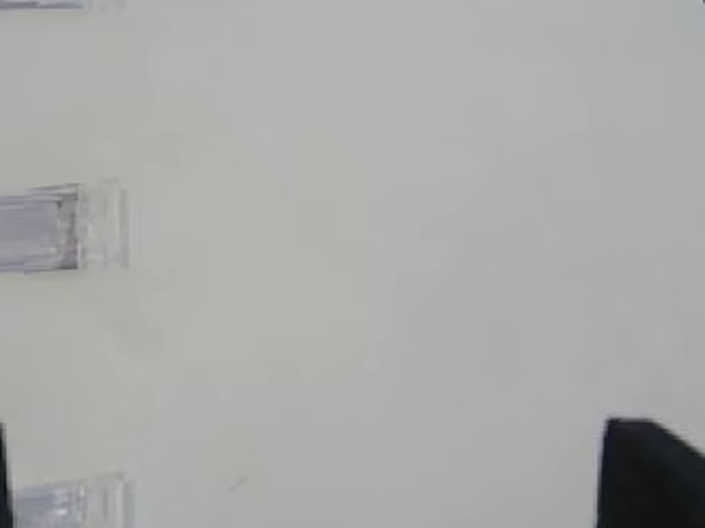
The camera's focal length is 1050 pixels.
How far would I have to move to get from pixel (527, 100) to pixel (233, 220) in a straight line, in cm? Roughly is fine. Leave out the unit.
14
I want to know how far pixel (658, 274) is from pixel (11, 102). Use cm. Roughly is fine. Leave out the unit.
27
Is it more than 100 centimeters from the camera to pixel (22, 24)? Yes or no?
no
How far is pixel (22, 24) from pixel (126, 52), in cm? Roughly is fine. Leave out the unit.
5
